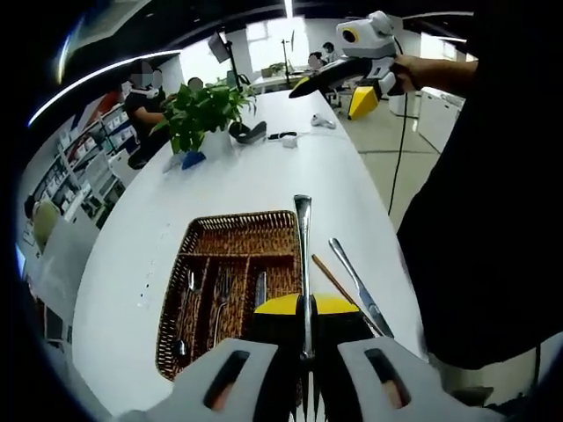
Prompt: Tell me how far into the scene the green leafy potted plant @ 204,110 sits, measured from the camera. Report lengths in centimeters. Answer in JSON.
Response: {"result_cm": 47.7}

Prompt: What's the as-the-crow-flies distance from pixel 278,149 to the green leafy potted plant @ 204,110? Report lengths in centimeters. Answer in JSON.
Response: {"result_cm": 30.7}

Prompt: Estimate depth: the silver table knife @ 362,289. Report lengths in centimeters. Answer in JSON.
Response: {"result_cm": 29.1}

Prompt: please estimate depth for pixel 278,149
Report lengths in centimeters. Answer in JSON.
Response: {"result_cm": 64.8}

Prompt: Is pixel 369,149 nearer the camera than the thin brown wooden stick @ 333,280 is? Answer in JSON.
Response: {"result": false}

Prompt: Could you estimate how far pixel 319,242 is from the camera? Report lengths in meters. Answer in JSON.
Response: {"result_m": 0.368}

